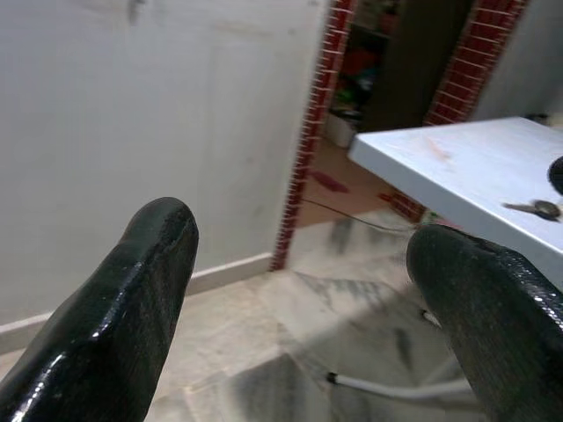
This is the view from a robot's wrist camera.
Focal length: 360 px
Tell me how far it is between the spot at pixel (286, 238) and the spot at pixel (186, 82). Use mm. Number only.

633

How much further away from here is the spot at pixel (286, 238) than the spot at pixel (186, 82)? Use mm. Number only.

437

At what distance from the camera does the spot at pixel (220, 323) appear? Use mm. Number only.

1085

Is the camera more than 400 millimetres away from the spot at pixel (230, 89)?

Yes

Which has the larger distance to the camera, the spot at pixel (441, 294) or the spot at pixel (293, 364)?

spot at pixel (293, 364)

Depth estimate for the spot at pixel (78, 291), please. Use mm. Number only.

62

